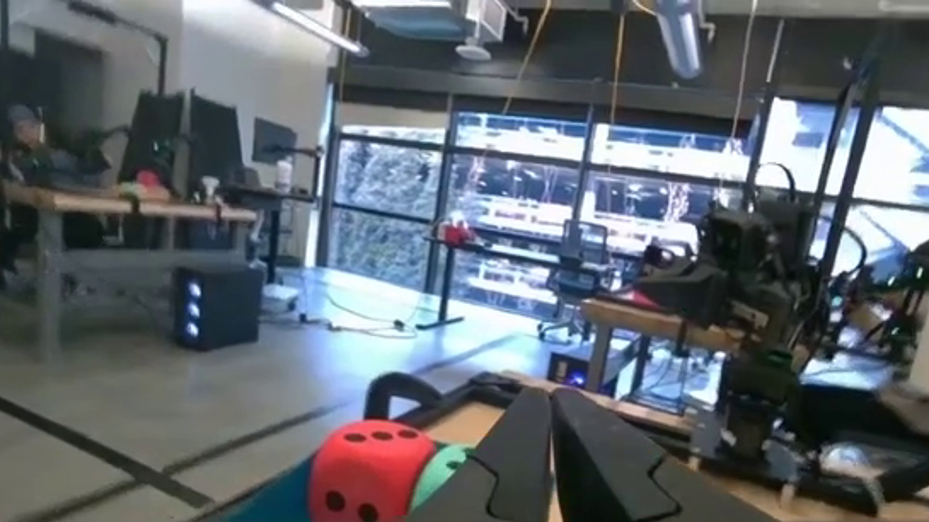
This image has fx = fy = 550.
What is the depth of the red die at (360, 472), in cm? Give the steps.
Real size ≈ 7.8 cm
Edges: (312, 472), (420, 472)
Apparent size = 420 − 312 = 108 px
Depth = focal length × real size / apparent size = 550 × 7.8 / 108 = 39.7 cm
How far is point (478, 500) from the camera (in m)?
0.063
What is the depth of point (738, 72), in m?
4.104
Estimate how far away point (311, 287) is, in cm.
529.8
